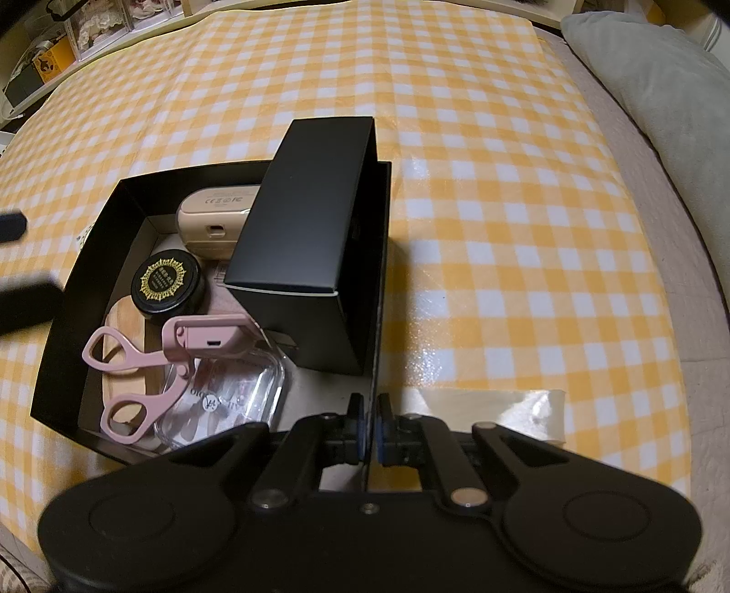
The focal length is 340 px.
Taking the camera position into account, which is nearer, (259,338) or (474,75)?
(259,338)

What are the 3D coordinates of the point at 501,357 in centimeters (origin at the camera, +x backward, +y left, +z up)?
(-19.6, -7.9, -2.4)

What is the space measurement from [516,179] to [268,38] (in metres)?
0.382

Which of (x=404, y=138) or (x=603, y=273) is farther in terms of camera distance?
(x=404, y=138)

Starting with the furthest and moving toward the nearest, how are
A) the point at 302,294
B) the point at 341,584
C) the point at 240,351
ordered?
the point at 240,351 > the point at 302,294 > the point at 341,584

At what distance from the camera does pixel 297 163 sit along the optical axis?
5.05 inches

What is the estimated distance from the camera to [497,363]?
0.195 meters

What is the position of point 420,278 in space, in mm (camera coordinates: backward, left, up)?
(-215, -31, 25)

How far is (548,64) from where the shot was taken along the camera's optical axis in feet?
1.054

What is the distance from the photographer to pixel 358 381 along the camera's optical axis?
18.7 cm

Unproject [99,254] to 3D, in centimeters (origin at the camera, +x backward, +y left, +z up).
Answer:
(-17.2, 18.4, 4.3)

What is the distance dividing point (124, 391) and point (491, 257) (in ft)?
0.833

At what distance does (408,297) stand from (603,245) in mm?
176

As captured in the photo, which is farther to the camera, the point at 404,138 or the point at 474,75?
the point at 474,75

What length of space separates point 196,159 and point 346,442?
0.964ft

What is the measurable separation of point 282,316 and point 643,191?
1.245ft

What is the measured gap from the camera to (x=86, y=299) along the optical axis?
0.163 metres

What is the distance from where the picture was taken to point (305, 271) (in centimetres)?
10.7

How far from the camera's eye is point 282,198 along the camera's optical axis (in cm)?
12.1

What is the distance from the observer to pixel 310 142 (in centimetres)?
13.4

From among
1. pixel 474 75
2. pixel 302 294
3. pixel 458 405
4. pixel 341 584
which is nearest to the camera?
pixel 341 584

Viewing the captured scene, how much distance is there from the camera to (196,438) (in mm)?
170

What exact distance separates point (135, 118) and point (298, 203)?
0.370 meters
